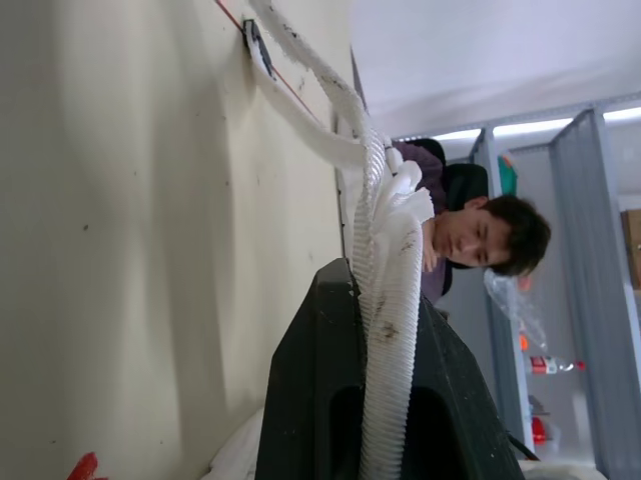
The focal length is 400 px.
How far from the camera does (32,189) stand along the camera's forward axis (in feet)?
0.228

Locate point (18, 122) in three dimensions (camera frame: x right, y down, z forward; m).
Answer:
(-0.053, -0.021, 0.068)

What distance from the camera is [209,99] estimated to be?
13.7 cm

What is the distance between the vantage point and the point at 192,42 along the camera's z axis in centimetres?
13.0

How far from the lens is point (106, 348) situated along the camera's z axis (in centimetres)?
8.1

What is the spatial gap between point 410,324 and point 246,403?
3.83 inches

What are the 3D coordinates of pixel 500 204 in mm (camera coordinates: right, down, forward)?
(466, -96, 1028)

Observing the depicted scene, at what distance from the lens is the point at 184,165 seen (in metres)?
0.118

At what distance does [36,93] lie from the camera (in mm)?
72

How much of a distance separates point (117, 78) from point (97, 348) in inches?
2.47

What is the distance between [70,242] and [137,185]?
25mm

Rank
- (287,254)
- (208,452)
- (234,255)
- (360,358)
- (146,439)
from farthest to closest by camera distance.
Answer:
(287,254)
(234,255)
(208,452)
(146,439)
(360,358)

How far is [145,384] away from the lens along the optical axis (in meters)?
0.091

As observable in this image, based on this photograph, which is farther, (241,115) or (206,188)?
(241,115)

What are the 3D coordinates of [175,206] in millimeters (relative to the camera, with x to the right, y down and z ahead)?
(-41, -10, 111)

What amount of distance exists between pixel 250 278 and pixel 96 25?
0.095 metres

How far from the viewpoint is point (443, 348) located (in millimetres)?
63

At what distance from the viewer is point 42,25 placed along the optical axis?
7.5 centimetres

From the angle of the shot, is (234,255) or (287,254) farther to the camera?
(287,254)

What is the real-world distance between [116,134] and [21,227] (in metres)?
0.033

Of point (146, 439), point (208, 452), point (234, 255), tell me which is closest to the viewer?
point (146, 439)

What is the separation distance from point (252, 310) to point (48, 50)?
0.341ft

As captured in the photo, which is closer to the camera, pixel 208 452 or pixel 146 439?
pixel 146 439
